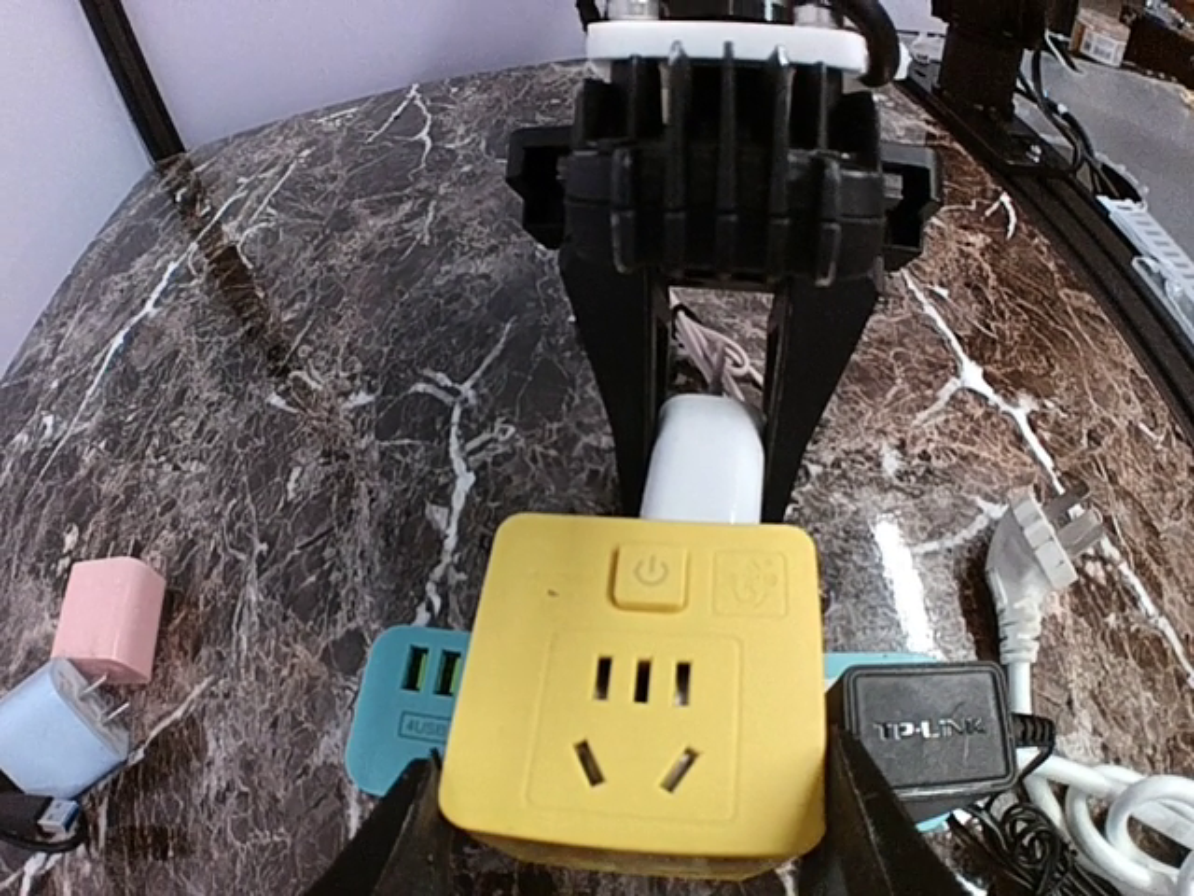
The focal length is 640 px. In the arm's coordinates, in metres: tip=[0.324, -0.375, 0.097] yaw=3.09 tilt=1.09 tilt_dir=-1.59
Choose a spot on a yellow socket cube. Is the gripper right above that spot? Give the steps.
Yellow socket cube: at (635, 700)
Going straight down, the gripper lands at: (597, 790)
Offset right in the image ≈ 0.006 m
Offset up in the image ≈ 0.013 m
Image right, in the arm's axes = (cos(yaw), sin(yaw)) = (cos(3.09), sin(3.09)) = (-0.999, 0.052)
Image up, in the arm's axes = (-sin(yaw), cos(yaw)) = (-0.052, -0.999)
Move = offset right * image right + offset up * image up = 0.006 * (-0.999, 0.052) + 0.013 * (-0.052, -0.999) = (-0.007, -0.013) m
New position = tip + move = (0.324, -0.375) + (-0.007, -0.013) = (0.317, -0.388) m
Length of the move = sqrt((-0.007)^2 + (-0.013)^2) = 0.015 m
Lined up (within 0.02 m)? 0.015 < 0.02, so yes
